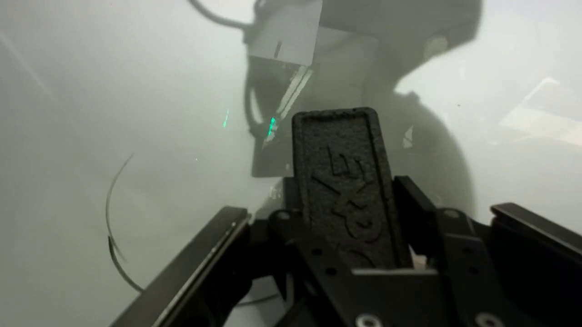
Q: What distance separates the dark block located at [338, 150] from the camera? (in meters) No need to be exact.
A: Maybe 0.17 meters.
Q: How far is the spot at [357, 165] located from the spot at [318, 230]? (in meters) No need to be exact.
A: I'd say 0.04 meters.
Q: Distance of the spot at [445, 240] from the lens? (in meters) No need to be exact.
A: The depth is 0.10 meters.
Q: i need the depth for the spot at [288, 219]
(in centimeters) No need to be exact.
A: 12 centimeters, roughly.
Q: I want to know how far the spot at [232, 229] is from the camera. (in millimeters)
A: The camera is 112 millimeters from the spot at [232, 229].
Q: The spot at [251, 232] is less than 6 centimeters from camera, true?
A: No
